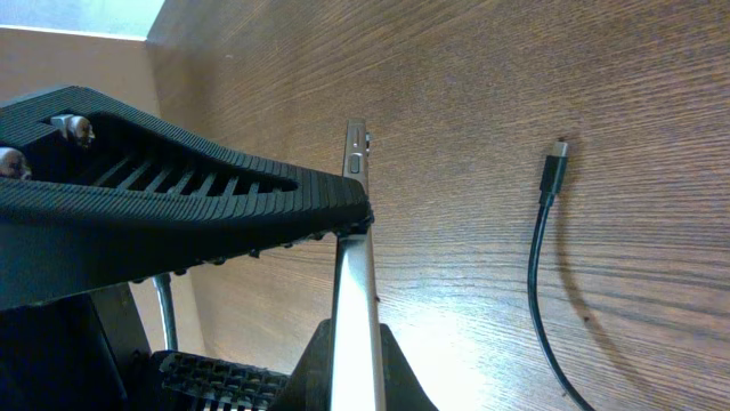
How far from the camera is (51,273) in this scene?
1.96 inches

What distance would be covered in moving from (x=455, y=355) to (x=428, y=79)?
187 millimetres

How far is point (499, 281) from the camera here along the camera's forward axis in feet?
0.727

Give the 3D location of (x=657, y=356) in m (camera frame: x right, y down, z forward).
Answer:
(0.134, 0.069, 0.166)

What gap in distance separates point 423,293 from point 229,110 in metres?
0.357

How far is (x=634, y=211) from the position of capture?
6.45 inches

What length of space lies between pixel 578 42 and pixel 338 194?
0.522 ft

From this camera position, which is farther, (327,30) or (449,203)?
(327,30)

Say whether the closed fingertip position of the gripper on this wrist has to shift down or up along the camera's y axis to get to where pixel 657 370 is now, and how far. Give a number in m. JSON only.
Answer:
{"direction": "down", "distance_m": 0.040}

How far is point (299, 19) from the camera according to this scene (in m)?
0.334

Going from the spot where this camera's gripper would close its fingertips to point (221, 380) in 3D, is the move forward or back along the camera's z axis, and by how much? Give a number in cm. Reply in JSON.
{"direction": "forward", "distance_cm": 3.3}

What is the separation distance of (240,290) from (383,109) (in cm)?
40.2

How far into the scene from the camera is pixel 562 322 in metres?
0.196

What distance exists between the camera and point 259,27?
391 millimetres

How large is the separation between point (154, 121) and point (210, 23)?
48.6cm

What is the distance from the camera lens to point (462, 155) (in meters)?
0.227

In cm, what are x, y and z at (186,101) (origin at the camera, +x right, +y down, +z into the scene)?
(-29.0, -17.1, 61.0)

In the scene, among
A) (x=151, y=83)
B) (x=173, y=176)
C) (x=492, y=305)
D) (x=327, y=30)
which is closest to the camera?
(x=173, y=176)

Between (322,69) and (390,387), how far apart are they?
0.980ft

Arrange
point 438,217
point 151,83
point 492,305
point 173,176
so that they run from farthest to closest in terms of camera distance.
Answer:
point 151,83
point 438,217
point 492,305
point 173,176

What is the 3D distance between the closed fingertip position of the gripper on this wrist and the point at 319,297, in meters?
0.298

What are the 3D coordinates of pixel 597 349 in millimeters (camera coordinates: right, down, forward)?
(119, 73, 185)

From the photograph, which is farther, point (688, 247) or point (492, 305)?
point (492, 305)

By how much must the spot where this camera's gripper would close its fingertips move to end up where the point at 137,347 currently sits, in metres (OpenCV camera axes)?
(-0.079, 0.016, 0.035)

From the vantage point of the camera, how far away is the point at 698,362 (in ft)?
0.510

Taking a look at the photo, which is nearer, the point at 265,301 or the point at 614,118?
the point at 614,118

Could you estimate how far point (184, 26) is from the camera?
0.566 meters
